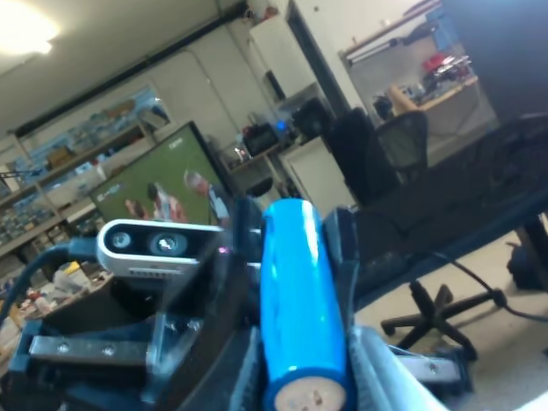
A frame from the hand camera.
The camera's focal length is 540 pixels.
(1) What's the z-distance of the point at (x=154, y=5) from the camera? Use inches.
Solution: I'd estimate 197.0 in.
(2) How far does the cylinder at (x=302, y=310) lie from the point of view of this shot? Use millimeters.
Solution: Roughly 94 mm from the viewpoint.
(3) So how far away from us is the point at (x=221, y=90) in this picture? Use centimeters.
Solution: The camera is 601.2 cm from the point at (x=221, y=90).
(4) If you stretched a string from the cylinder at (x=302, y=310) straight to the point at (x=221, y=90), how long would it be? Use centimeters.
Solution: Just about 608.8 cm.
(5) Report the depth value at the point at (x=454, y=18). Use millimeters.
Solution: Roughly 1852 mm from the viewpoint.
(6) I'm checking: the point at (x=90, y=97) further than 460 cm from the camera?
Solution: Yes
